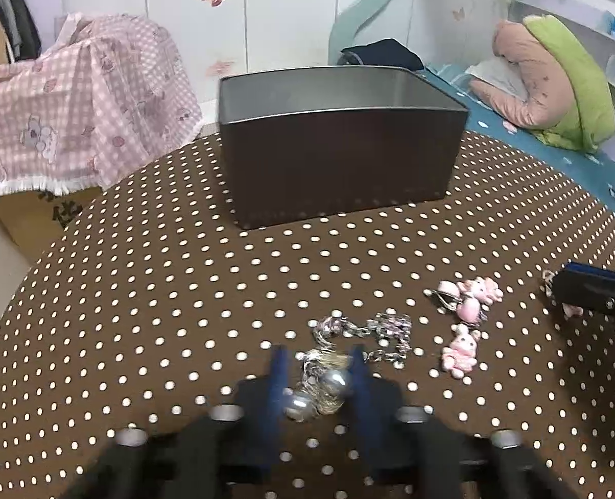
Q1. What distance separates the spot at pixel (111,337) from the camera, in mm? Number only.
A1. 136

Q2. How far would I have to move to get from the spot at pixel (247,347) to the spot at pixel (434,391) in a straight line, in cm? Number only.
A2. 8.4

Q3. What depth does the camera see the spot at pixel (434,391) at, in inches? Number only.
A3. 4.6

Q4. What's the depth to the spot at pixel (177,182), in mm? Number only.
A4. 227

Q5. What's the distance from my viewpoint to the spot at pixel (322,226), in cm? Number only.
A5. 18.7

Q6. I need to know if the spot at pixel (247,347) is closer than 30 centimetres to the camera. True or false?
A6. True.

